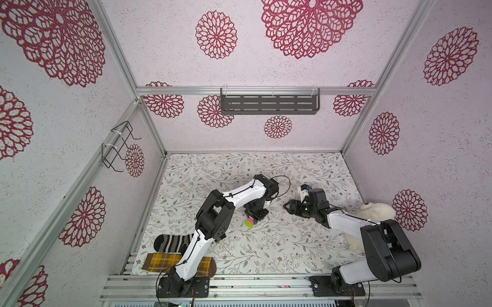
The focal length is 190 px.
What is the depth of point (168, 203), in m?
1.005
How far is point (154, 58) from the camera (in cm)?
84.7
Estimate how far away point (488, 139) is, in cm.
53.5
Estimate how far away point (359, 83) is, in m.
0.944
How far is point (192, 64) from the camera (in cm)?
86.6
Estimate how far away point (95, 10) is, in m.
0.696
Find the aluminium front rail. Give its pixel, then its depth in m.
(139, 288), 0.767 m
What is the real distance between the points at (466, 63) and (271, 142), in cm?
83.9
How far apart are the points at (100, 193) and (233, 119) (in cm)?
72.0
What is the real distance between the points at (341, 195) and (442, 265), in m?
0.452
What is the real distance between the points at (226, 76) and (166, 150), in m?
0.643
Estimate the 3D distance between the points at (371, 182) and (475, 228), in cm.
47.1
